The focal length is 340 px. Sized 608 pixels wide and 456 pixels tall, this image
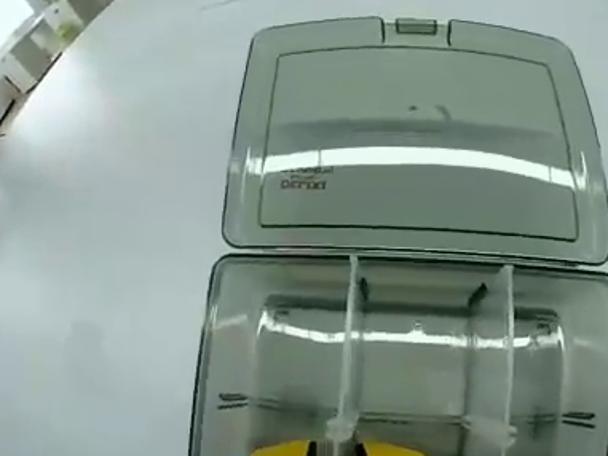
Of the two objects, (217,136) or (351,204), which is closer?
(351,204)

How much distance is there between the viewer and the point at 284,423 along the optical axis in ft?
0.446

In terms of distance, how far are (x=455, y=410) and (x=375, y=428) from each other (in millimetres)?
37

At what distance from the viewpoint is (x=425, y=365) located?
0.438 ft

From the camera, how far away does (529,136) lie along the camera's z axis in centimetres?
11.7

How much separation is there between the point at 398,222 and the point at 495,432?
0.278 feet

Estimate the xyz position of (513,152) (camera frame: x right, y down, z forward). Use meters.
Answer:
(0.085, -0.036, 0.118)

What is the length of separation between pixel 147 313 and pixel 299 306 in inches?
3.77

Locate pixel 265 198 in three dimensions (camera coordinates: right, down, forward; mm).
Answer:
(-16, -13, 143)

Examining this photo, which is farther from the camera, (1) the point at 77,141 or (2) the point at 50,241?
(1) the point at 77,141

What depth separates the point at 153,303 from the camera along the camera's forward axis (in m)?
0.184

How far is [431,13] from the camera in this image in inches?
10.34

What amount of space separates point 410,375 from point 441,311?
0.032 m

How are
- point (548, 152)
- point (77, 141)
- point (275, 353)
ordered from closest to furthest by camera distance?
point (548, 152) < point (275, 353) < point (77, 141)

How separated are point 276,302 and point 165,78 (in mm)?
274

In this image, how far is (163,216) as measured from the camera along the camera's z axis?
212 mm

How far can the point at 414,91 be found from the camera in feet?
0.444

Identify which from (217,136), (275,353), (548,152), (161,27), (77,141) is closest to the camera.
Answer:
(548,152)

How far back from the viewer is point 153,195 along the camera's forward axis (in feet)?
0.735

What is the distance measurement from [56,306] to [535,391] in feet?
1.043

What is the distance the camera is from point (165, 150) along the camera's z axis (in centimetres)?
24.4

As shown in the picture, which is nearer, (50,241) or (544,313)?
(544,313)

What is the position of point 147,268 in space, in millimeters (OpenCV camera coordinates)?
(-99, 22, 196)
